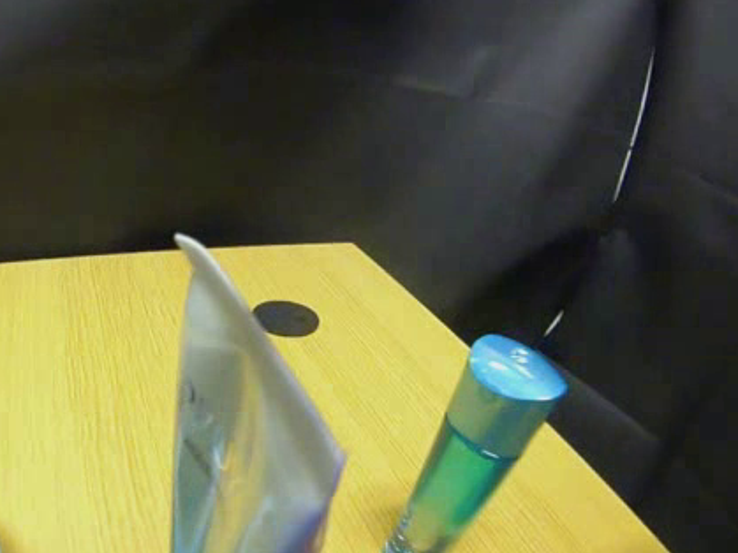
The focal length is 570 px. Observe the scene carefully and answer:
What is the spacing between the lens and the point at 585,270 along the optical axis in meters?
0.717

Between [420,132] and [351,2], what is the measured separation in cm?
16.4

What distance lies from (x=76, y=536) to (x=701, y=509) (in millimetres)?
667

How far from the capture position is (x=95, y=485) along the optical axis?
0.238 m

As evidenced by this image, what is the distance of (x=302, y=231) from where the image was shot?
54.8 cm

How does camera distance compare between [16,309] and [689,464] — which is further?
[689,464]

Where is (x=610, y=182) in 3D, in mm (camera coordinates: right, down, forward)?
(315, -143, 670)

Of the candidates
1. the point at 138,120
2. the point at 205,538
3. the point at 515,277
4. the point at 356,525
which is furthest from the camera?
the point at 515,277

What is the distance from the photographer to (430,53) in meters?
0.514

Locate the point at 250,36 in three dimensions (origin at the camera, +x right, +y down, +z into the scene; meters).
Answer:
(-0.086, -0.231, 0.422)

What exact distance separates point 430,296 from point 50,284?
42.8 centimetres

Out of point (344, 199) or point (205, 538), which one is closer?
point (205, 538)

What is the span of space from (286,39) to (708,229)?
1.698ft

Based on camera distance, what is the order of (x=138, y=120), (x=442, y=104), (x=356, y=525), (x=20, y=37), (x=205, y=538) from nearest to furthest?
1. (x=205, y=538)
2. (x=356, y=525)
3. (x=20, y=37)
4. (x=138, y=120)
5. (x=442, y=104)

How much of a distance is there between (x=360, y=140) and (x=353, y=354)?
9.68 inches

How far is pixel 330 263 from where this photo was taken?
0.535 meters

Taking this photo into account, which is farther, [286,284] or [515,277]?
[515,277]

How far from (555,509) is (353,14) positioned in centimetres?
46.5

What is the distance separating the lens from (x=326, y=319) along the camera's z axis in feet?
1.440

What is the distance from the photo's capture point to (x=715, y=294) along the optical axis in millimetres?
575

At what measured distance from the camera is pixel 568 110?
0.593 metres

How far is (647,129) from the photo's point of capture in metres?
0.588

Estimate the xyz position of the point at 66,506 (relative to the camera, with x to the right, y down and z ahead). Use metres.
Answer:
(-0.144, 0.126, 0.221)
